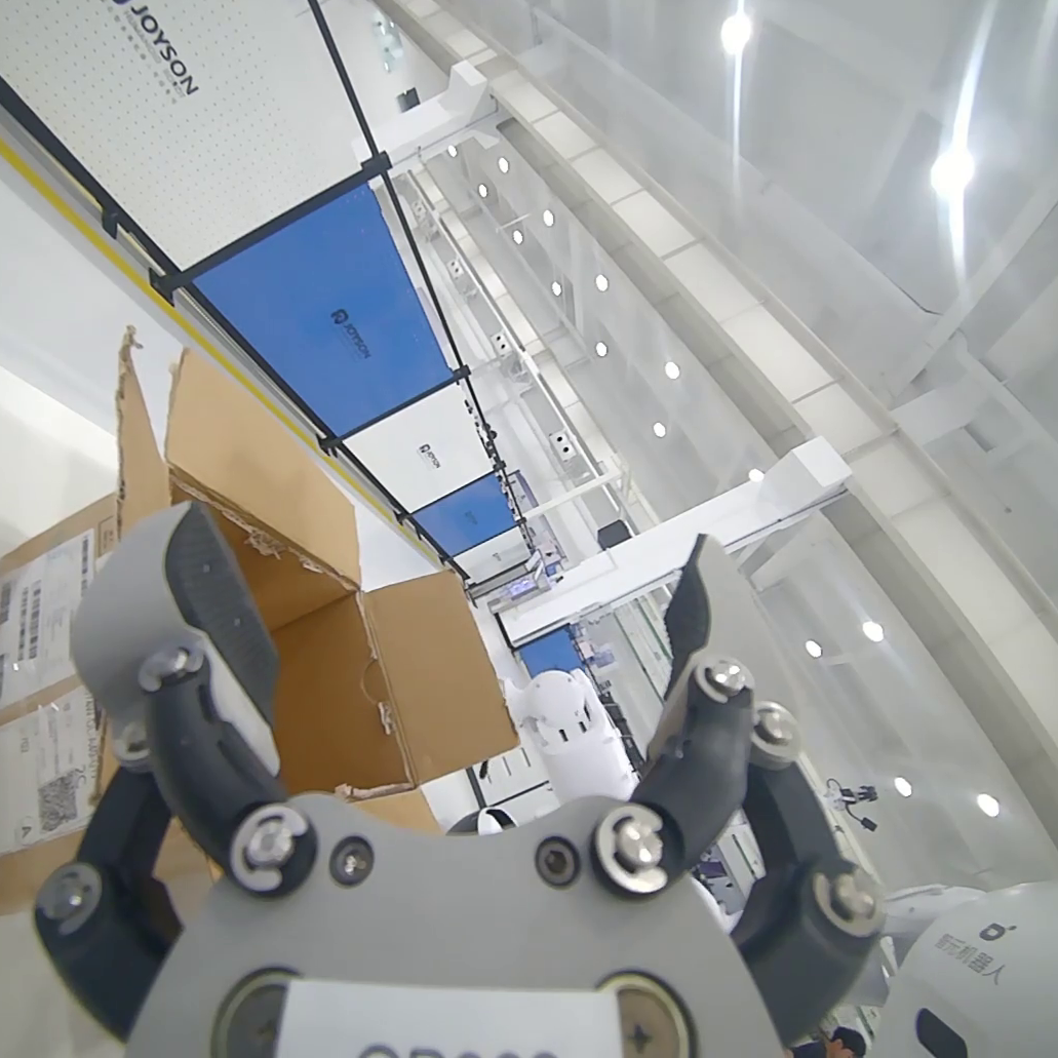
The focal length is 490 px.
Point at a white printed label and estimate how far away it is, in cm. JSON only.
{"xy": [46, 754], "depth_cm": 27.1}
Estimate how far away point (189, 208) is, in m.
1.947
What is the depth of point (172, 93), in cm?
161.8
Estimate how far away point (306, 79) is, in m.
1.718
